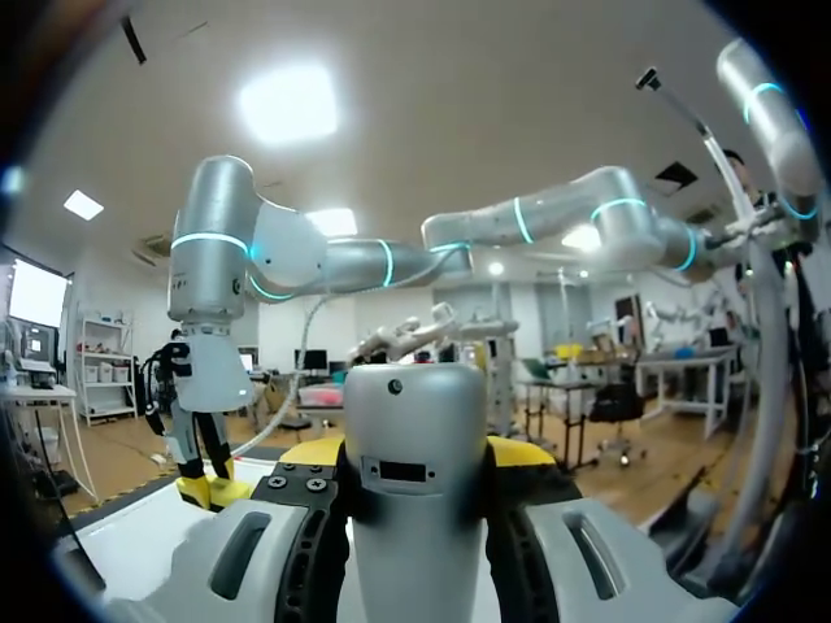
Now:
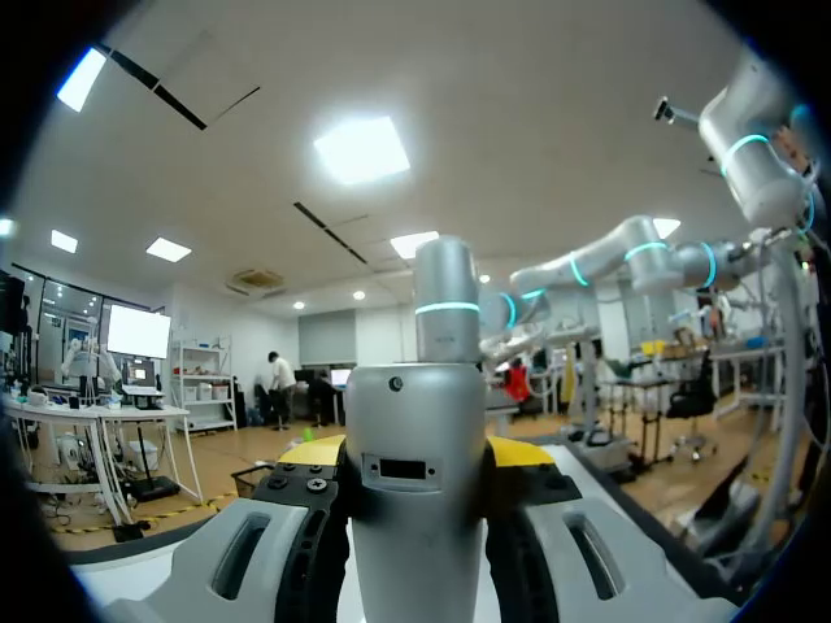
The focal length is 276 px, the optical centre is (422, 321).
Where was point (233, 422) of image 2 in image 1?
[133, 408]
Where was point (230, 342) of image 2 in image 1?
[132, 317]
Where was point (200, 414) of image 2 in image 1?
[101, 398]
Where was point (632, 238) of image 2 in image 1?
[604, 190]
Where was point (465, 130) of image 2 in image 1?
[404, 99]
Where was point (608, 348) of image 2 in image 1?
[519, 349]
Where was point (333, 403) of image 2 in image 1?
hidden
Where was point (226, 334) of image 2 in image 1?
[129, 308]
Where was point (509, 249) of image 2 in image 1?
hidden
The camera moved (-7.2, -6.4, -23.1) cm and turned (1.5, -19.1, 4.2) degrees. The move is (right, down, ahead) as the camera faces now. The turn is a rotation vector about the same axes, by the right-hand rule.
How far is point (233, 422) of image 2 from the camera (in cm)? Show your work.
Same point in image 1: (133, 408)
Lens distortion: too large to triangulate
Estimated depth ≈ 380.4 cm
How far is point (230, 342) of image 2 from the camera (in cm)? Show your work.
Same point in image 1: (132, 317)
Lens distortion: too large to triangulate
Estimated depth ≈ 418.7 cm
